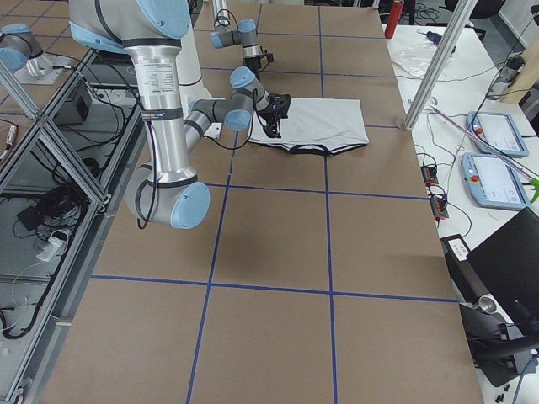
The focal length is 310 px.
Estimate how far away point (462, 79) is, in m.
1.857
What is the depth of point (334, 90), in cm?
162.0
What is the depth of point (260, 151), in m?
1.365
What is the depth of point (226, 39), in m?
1.485
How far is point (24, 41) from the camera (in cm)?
154.8
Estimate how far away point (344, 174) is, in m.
1.293
